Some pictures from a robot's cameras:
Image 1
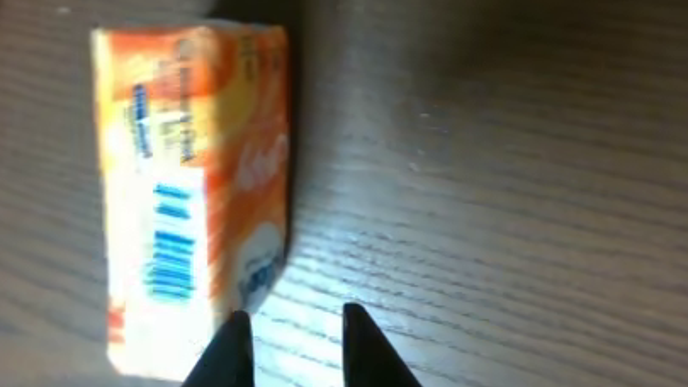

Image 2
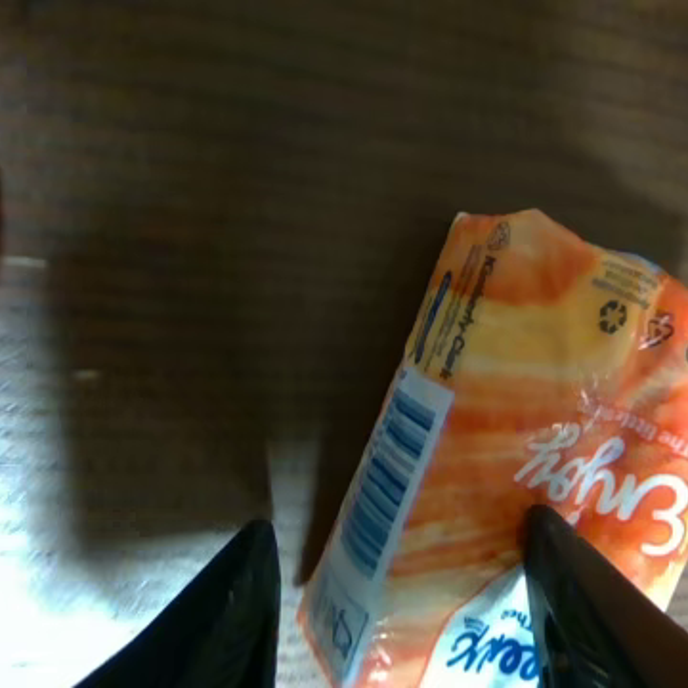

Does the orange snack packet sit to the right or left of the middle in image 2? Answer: right
